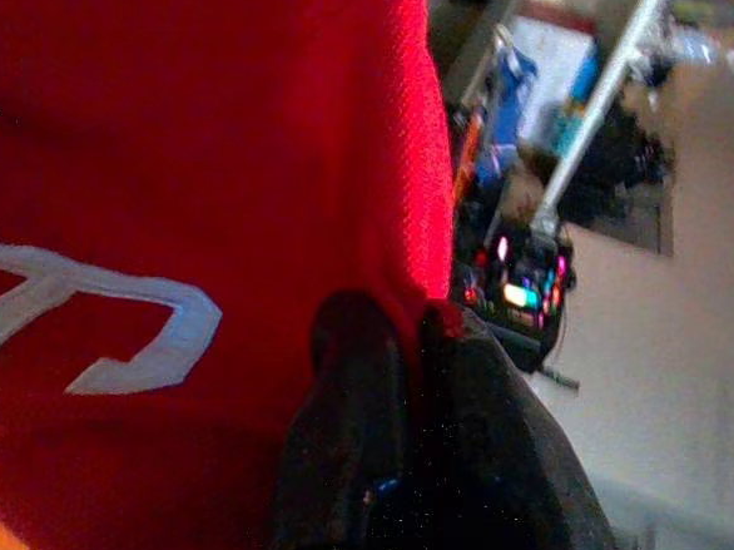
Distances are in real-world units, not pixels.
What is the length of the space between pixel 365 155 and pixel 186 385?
2.45 inches

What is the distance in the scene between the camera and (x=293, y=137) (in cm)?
11.1

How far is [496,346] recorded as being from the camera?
73mm

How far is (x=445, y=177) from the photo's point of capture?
0.095 meters

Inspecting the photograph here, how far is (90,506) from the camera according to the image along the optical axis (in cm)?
8.8

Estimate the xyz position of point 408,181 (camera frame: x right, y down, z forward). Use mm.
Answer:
(7, -16, 89)

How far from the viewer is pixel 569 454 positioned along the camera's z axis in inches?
2.39

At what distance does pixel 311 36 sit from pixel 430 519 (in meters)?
0.092

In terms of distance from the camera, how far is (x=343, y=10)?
9.8cm

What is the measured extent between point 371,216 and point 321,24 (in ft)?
0.142

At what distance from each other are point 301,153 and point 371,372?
5.9cm

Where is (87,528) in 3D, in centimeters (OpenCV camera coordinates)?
(-4.8, 4.3, 8.6)

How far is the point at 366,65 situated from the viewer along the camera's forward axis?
9.4 cm

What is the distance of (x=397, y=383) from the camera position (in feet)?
0.223

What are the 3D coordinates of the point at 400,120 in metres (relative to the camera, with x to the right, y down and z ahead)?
(0.006, -0.027, 0.090)

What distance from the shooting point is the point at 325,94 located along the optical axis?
4.07 inches

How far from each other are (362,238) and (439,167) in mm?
19

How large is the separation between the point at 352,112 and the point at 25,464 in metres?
0.093
